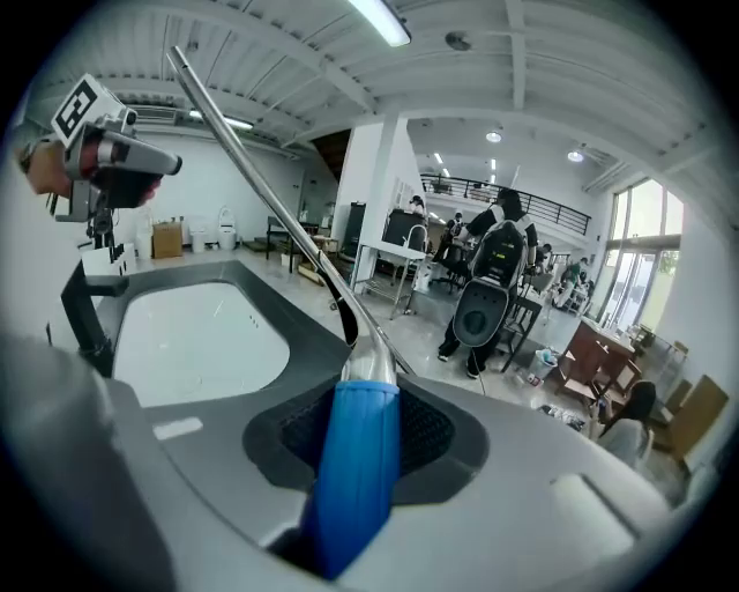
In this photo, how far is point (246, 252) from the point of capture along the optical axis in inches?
136.42

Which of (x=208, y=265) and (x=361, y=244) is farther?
(x=361, y=244)

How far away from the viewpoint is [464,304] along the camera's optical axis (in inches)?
47.01

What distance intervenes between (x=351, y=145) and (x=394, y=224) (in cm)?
158.3

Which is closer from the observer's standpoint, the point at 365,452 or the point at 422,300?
the point at 365,452

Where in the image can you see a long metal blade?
(240, 155)

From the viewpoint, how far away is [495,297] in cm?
104.0

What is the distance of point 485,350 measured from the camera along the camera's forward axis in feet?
4.063

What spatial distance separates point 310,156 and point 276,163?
982mm

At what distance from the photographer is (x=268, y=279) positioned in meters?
2.447

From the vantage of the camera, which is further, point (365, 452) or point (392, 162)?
point (392, 162)

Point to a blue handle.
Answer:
(356, 470)

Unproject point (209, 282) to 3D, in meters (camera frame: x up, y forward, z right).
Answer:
(0.019, 0.428, -0.489)

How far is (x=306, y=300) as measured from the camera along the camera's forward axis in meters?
2.098

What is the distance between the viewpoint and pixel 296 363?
0.839 feet

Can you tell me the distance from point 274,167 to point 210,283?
5171 mm

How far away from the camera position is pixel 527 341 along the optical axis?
4.985 feet

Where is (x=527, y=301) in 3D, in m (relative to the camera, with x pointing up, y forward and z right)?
(-0.107, 1.219, 1.374)

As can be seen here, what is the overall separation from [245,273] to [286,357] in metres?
0.418
